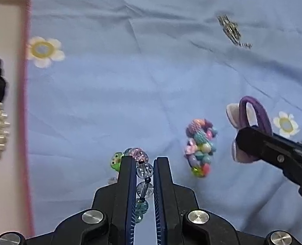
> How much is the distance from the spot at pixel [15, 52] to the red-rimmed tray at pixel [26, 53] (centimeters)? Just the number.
2.5
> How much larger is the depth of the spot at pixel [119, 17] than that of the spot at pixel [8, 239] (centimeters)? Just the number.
26.3
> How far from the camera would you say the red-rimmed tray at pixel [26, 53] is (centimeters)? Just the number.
23.3
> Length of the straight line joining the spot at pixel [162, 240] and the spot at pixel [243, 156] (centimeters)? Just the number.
15.0
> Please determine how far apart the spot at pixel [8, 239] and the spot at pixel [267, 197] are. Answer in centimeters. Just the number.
26.4
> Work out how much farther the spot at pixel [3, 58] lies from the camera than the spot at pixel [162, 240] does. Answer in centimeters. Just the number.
16.4
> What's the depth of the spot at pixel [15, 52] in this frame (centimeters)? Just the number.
24.7
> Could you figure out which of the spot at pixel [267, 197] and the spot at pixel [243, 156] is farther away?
spot at pixel [267, 197]
